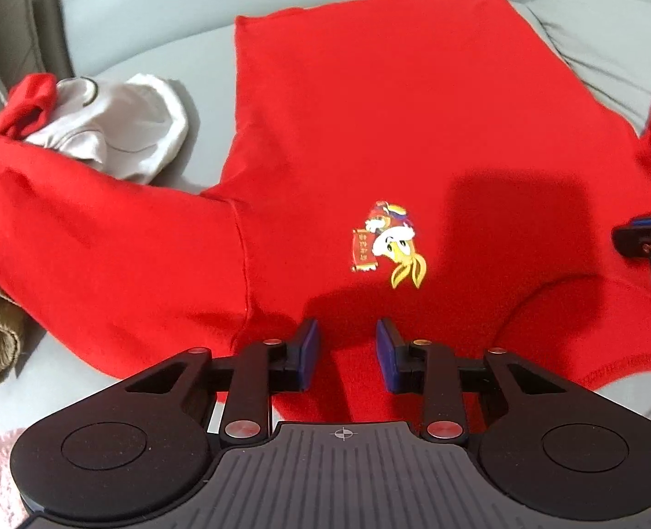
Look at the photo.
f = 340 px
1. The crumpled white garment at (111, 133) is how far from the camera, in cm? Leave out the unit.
24.4
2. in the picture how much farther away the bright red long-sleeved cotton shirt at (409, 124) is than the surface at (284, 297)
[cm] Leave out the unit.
7.4
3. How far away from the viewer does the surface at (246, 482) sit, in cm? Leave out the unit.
4.8
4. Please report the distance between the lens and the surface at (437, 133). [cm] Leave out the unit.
23.5
